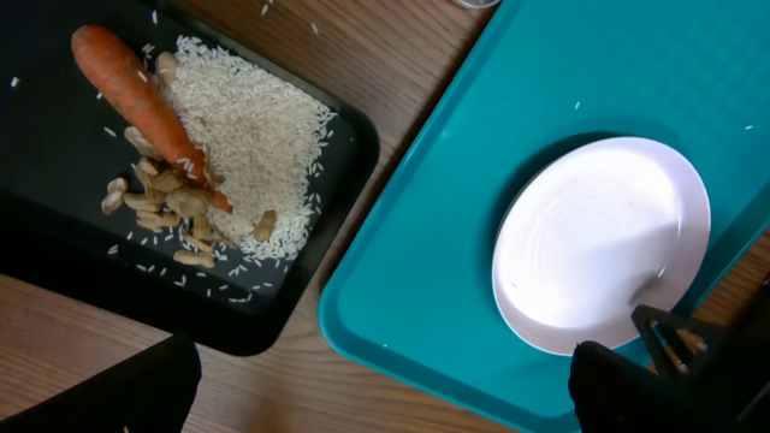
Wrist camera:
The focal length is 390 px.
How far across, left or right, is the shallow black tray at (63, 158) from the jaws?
left by 20.7 cm
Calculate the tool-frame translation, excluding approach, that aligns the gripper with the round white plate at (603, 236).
right by 18.1 cm, down by 8.5 cm
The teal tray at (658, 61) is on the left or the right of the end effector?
right
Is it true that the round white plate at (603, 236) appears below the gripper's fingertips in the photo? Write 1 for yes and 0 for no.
0
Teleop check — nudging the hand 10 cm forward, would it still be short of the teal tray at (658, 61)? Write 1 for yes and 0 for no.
1
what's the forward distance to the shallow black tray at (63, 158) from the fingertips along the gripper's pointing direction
about 16.8 cm
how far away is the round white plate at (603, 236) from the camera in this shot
about 32.4 cm
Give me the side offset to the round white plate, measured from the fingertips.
right by 18.1 cm
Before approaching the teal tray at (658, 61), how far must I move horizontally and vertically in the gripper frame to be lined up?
right by 20.1 cm, up by 5.0 cm
